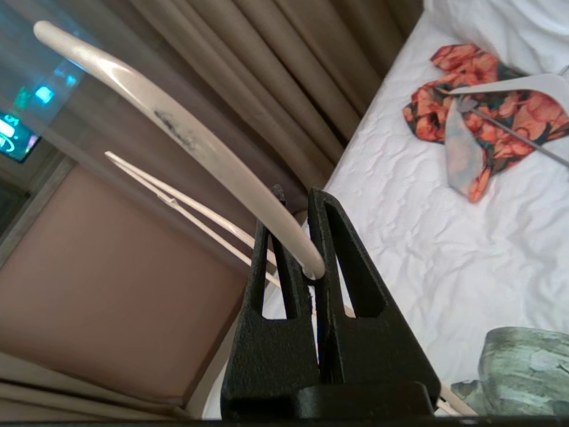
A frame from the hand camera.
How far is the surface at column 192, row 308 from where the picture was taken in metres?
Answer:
1.88 m
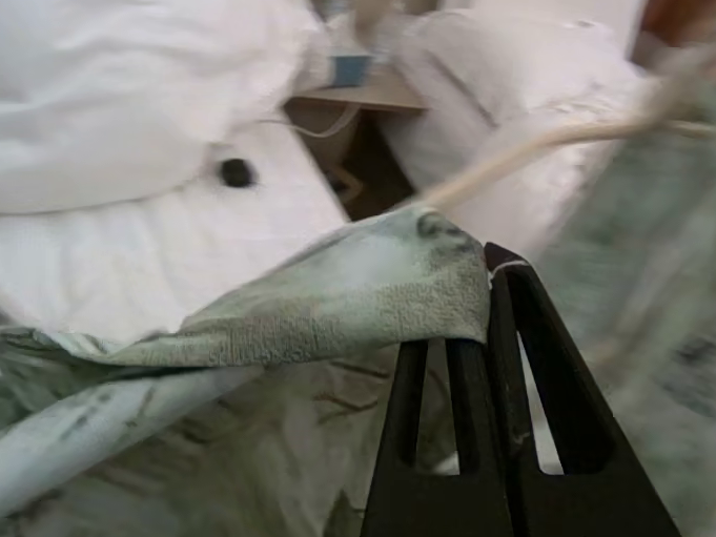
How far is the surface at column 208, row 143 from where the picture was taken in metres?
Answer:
1.06 m
